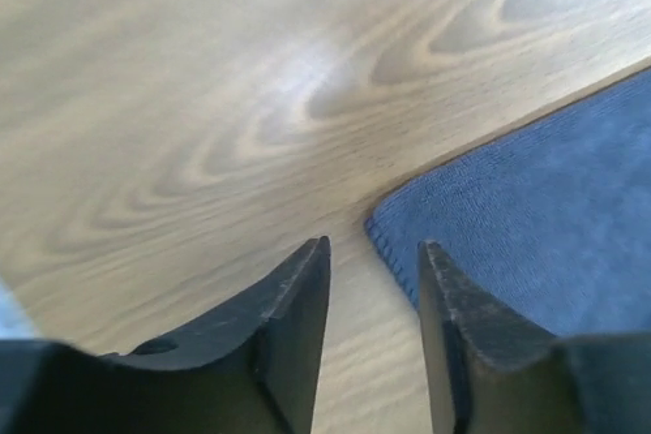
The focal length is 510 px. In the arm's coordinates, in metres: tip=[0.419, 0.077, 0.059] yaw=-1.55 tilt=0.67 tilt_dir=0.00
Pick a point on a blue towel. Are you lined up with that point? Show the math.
Blue towel: at (645, 209)
Spot straight below the gripper: (375, 209)
Error right in the picture: about 0.104 m
Error up in the picture: about -0.001 m
Picture right, in the arm's axes = (cos(yaw), sin(yaw)) = (cos(-1.55), sin(-1.55)) = (0.021, -1.000)
Picture up, in the arm's axes = (-sin(yaw), cos(yaw)) = (1.000, 0.021)
Move = error right * picture right + error up * picture up = 0.104 * (0.021, -1.000) + (-0.001) * (1.000, 0.021) = (0.001, -0.104) m
Goal = tip + move = (0.419, 0.077) + (0.001, -0.104) = (0.420, -0.027) m
Length of the move = sqrt(0.001^2 + (-0.104)^2) = 0.104 m
Lined up (within 0.02 m)? 0.104 >= 0.02, so no
